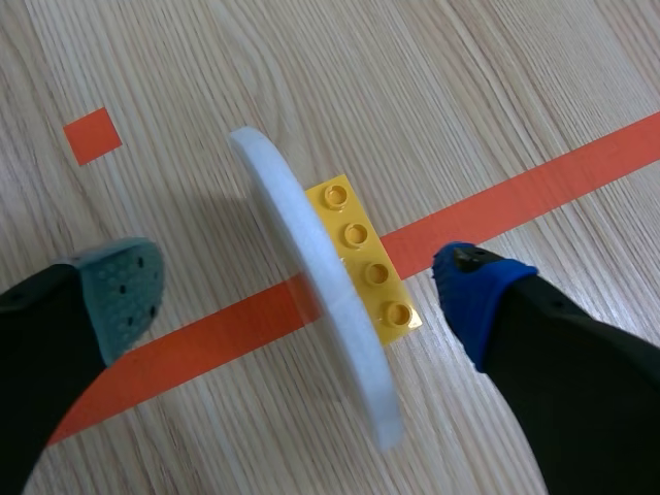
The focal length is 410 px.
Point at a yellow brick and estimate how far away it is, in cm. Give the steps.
Location: (366, 253)
Endpoints: (326, 182), (403, 335)
Apparent size = sqrt((403 - 326)^2 + (335 - 182)^2) = 171 px
Physical size ≈ 6.3 cm
Depth = focal length * physical size / apparent size = 410 * 6.3 / 171 = 15.1 cm
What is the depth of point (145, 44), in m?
0.185
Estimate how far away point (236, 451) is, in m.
0.156
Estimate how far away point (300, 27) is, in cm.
18.9
